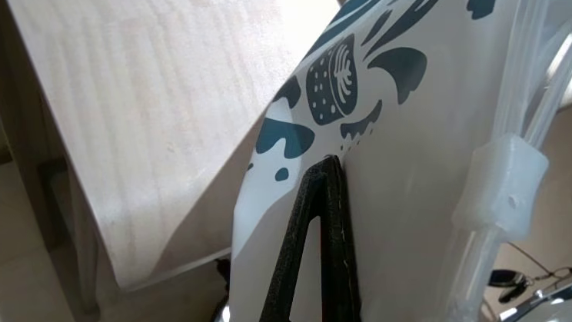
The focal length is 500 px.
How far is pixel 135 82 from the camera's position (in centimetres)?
26.6

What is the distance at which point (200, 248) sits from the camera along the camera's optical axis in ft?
0.837

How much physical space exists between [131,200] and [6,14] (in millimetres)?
122

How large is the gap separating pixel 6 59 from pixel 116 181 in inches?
7.87

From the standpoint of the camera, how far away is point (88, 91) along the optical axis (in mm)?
254

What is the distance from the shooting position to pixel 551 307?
18.74 inches

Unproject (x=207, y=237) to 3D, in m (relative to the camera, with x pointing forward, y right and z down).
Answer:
(0.256, -0.040, 0.039)

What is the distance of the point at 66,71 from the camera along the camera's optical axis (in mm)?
254

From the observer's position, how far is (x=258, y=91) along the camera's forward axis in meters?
0.292

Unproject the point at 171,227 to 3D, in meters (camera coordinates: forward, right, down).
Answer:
(0.246, -0.057, 0.033)

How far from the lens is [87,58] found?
0.261 metres

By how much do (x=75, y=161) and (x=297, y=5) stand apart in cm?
17.1

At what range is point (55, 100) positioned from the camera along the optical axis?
0.808ft

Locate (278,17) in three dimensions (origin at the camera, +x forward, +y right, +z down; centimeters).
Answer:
(31.8, -0.5, -8.9)

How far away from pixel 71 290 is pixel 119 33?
31.19 inches

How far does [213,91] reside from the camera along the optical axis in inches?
11.05

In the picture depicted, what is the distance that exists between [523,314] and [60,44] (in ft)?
1.586
